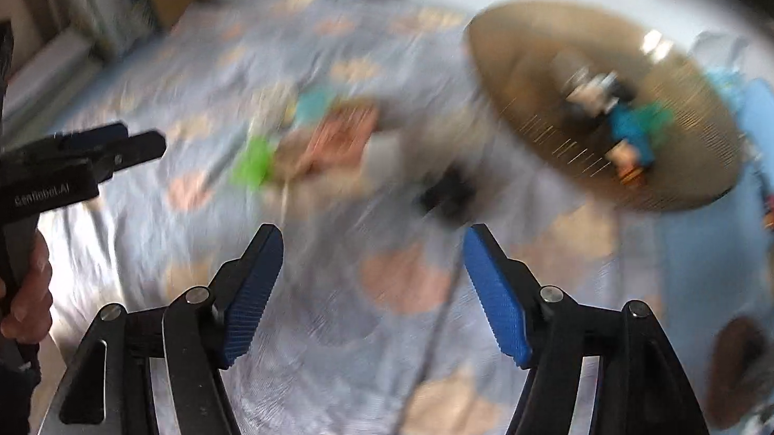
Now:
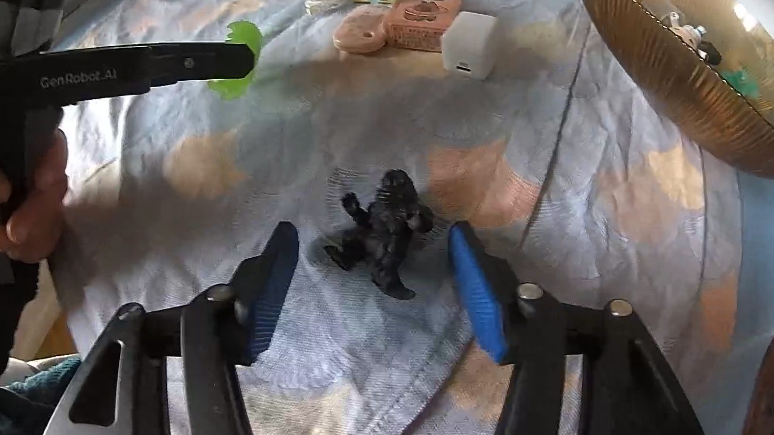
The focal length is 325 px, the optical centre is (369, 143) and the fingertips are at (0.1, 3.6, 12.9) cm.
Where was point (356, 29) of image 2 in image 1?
[292, 154]
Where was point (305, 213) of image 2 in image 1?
[278, 321]
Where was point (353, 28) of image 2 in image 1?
[289, 153]
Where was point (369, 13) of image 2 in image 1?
[301, 137]
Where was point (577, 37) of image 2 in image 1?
[484, 124]
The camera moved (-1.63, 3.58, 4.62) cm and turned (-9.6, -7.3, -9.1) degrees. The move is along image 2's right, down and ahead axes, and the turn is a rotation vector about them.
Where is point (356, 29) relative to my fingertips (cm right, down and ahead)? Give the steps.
Same point in image 1: (292, 154)
Lens distortion: too large to triangulate
Depth by eye ≈ 19.8 cm
Right of the camera ≈ -0.8 cm
Down from the camera ≈ -7.3 cm
From the fingertips = (right, down, depth) − fingertips = (-0.8, -7.3, 19.8) − (0.1, 3.6, 12.9) = (-0.9, -10.9, 6.9) cm
If I closed now, would that point be between the fingertips? no
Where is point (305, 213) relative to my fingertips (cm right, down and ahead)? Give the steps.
Same point in image 1: (278, 321)
Lens distortion: too large to triangulate
Depth by eye ≈ 13.5 cm
Right of the camera ≈ -2.8 cm
Down from the camera ≈ 3.0 cm
From the fingertips = (right, down, depth) − fingertips = (-2.8, 3.0, 13.5) − (0.1, 3.6, 12.9) = (-2.9, -0.6, 0.6) cm
If I closed now, would that point be between the fingertips? maybe
